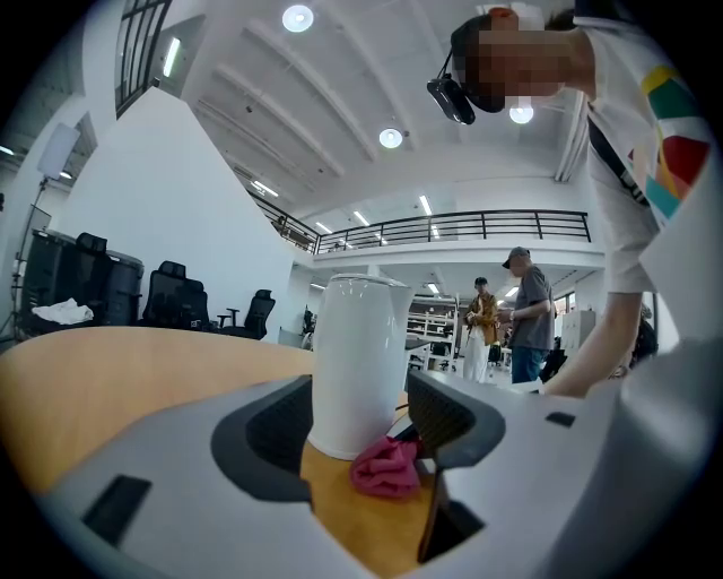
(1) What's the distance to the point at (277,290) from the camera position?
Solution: 328.3cm
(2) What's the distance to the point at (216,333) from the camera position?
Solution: 168.6cm
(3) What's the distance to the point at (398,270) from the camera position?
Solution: 483.7cm
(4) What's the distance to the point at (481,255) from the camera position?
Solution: 325.5cm
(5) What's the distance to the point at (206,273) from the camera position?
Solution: 205.5cm
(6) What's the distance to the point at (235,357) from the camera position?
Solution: 50.6cm
